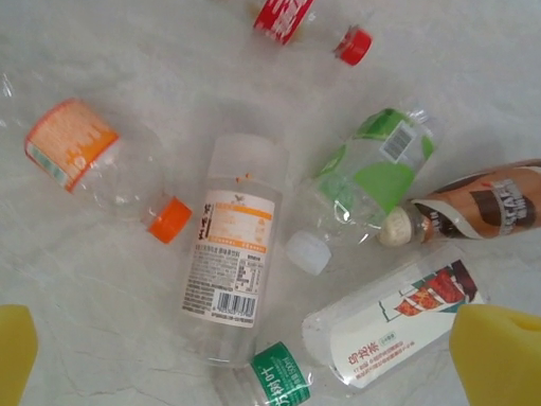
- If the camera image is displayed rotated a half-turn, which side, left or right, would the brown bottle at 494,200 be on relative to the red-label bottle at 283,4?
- Left
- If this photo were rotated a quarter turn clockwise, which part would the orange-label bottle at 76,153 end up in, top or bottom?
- Top
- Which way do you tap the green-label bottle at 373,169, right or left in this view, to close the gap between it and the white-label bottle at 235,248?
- Left
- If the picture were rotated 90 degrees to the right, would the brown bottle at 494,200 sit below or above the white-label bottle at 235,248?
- Below
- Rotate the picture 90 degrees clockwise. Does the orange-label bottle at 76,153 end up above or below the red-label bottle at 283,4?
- Above
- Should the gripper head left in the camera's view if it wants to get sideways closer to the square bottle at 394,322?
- No
